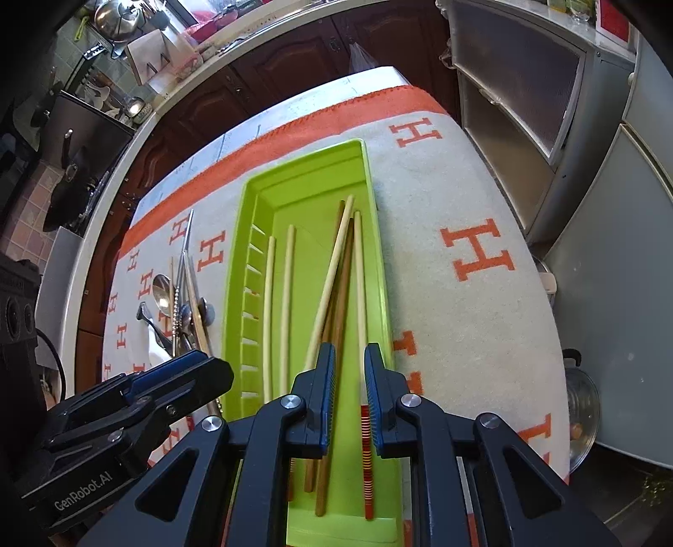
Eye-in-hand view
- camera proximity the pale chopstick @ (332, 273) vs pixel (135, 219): pale chopstick @ (332, 273)
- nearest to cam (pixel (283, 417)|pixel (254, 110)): pixel (283, 417)
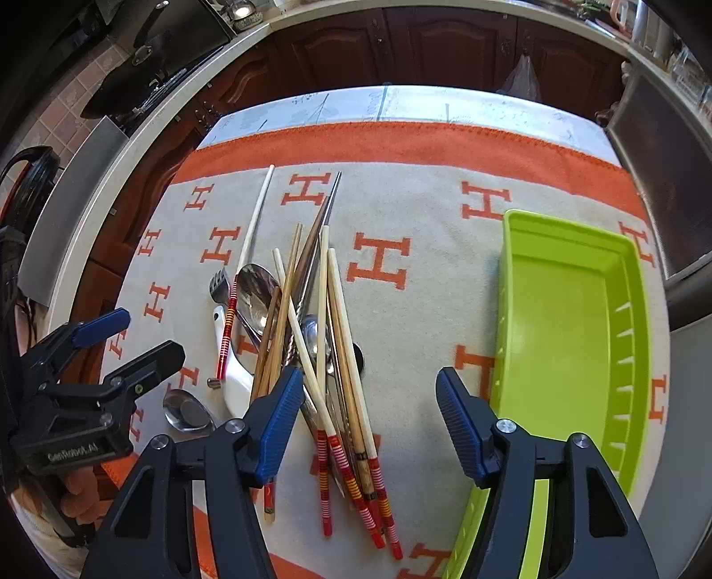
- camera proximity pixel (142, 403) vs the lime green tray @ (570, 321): lime green tray @ (570, 321)
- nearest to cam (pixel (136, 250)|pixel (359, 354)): pixel (359, 354)
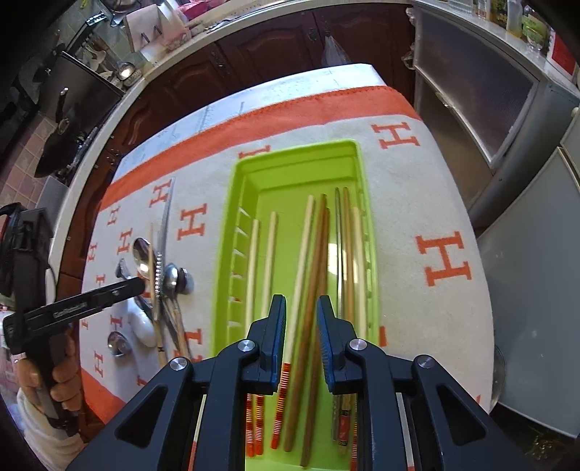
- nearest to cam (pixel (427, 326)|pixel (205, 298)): pixel (427, 326)
